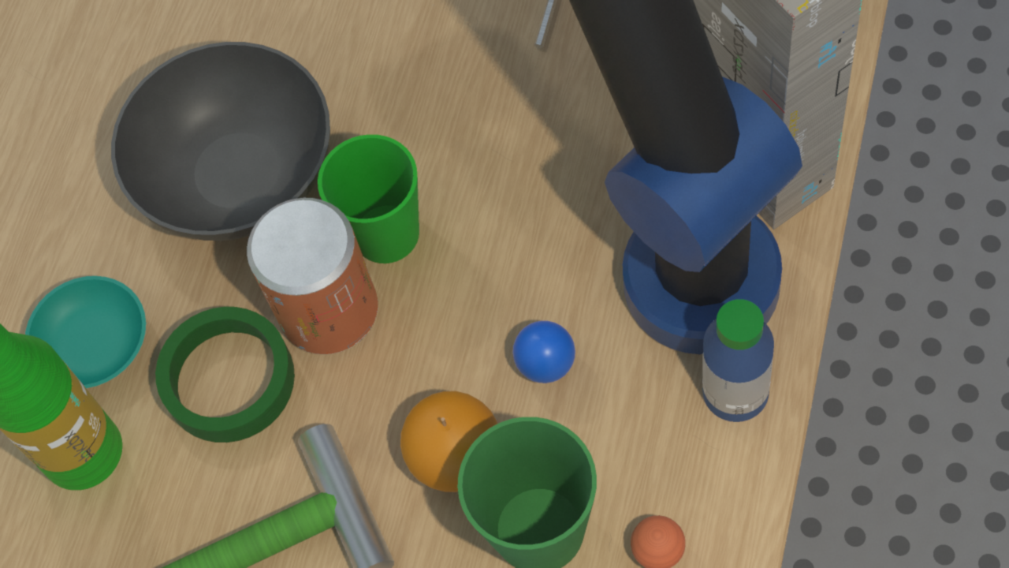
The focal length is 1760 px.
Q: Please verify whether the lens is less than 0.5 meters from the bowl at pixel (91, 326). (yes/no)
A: No.
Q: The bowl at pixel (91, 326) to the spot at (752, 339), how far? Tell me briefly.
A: About 0.50 meters, straight-line.
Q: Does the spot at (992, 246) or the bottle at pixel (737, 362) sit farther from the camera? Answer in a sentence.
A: The spot at (992, 246) is the more distant one.
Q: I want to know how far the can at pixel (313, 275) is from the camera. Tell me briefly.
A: 1.18 meters from the camera.
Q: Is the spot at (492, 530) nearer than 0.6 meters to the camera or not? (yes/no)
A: No.
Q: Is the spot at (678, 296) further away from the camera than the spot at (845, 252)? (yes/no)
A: No.
